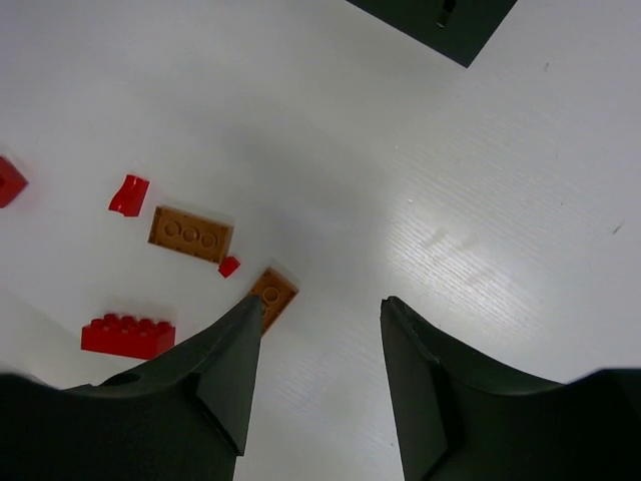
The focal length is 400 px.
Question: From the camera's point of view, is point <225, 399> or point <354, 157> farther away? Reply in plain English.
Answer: Point <354, 157>.

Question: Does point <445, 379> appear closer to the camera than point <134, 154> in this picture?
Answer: Yes.

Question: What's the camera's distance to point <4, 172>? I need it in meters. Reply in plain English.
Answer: About 0.320 m from the camera.

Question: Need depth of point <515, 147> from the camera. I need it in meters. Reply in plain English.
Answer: 0.300 m.

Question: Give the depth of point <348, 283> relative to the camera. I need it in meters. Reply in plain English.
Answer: Depth: 0.319 m.

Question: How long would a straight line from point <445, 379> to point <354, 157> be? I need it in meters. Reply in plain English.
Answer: It's about 0.255 m.

